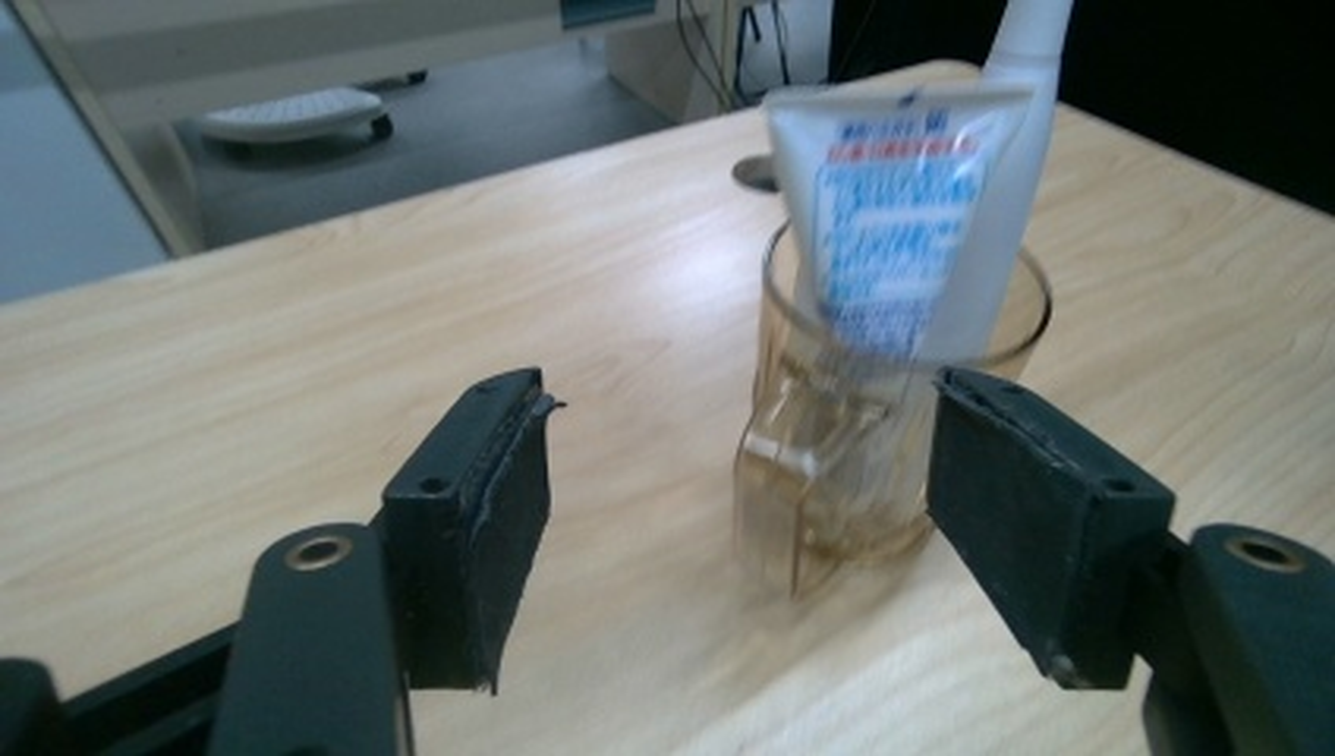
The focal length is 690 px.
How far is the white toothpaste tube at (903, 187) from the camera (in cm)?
16.1
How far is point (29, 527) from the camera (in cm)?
24.8
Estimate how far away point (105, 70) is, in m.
1.00
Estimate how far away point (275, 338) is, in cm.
32.0
